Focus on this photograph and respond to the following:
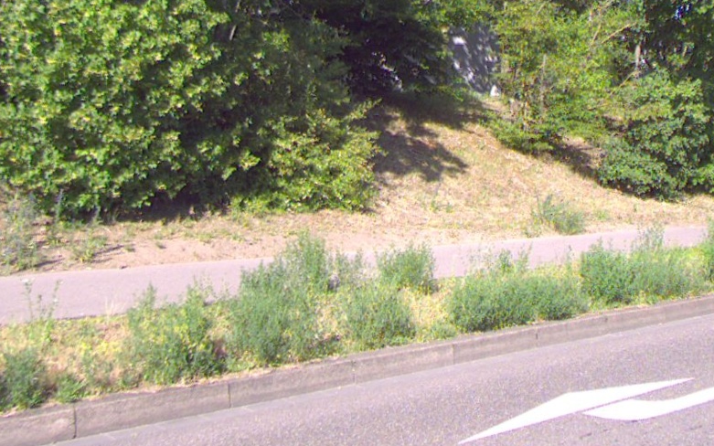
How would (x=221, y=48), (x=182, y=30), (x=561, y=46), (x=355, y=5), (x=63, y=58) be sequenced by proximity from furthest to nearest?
(x=561, y=46) > (x=355, y=5) > (x=221, y=48) > (x=182, y=30) > (x=63, y=58)

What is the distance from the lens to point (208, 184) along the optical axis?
12.5 metres

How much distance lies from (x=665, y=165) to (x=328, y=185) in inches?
319

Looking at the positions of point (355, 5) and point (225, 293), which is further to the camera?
point (355, 5)

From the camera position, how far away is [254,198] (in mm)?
12345

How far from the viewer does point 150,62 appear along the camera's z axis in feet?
35.6

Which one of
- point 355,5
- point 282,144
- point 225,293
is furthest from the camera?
point 355,5

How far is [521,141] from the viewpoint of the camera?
18.5 meters

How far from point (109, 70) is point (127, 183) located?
1349mm

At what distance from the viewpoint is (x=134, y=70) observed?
975 centimetres

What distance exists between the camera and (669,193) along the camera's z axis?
60.6ft

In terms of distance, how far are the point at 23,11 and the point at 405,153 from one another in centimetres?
788

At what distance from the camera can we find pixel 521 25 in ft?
60.3

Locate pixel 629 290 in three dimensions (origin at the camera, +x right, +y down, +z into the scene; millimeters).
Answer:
(2638, 618, 8861)

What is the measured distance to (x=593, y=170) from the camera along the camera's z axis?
60.9 ft

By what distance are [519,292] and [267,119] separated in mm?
5477

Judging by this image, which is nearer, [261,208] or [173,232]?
[173,232]

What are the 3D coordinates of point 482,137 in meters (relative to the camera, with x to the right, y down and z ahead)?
(2.52, -1.66, 18.16)

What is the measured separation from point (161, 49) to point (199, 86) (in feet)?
1.95

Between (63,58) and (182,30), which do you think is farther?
(182,30)

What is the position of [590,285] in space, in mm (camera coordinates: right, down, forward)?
(2246, 570, 8788)

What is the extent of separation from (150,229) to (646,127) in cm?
1131

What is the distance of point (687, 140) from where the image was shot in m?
17.9
